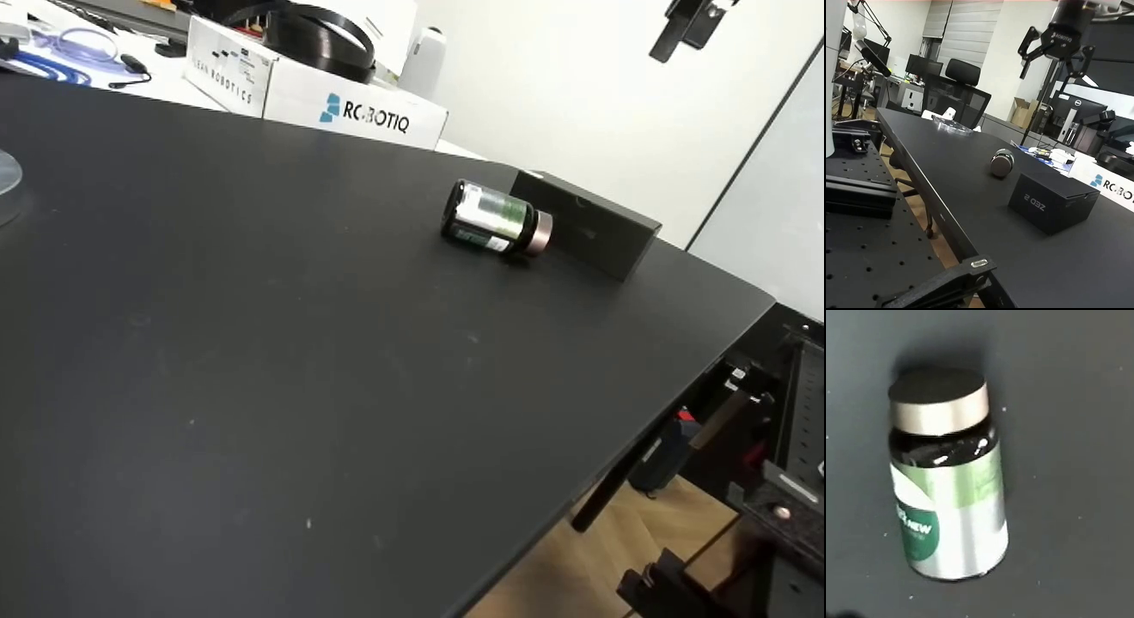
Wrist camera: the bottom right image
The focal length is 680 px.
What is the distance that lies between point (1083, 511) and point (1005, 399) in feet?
0.342

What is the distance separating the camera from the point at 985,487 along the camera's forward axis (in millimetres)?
396

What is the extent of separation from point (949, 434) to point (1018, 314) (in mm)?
90

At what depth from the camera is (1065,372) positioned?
0.433m

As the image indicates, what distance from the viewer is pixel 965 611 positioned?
0.501m

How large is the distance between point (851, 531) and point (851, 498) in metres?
0.026

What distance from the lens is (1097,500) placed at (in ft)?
1.582

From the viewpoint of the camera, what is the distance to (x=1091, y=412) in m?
0.451

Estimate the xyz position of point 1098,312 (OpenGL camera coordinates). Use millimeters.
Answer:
(69, 91, -421)

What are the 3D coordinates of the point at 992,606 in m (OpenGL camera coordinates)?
(0.007, -0.103, -0.504)

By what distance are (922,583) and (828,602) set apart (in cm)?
6.8

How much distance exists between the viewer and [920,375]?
1.329ft

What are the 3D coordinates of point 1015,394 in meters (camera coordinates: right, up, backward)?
(0.021, 0.043, -0.432)

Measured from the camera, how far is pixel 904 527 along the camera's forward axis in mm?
413

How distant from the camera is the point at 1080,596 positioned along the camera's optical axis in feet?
1.697

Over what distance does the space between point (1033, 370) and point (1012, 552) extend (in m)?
0.134

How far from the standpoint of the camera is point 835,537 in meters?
0.449

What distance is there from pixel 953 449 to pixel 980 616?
0.176m
